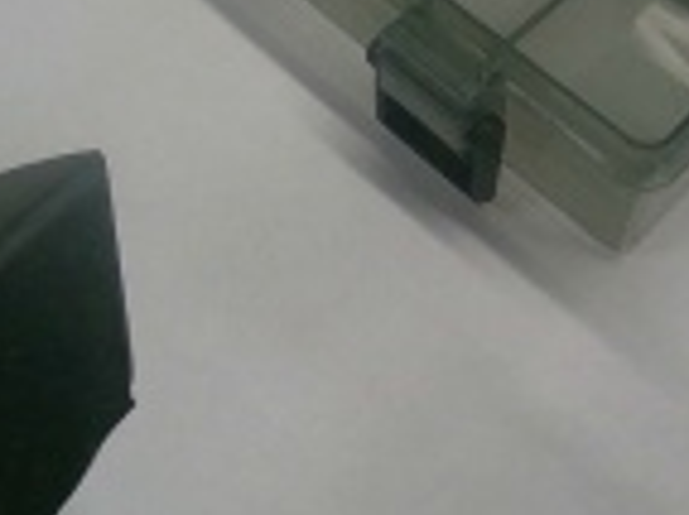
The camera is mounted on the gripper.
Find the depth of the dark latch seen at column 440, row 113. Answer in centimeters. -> 16.9 cm
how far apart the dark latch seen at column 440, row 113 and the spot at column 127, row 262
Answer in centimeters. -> 6.4 cm
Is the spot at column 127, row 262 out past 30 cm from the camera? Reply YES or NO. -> NO
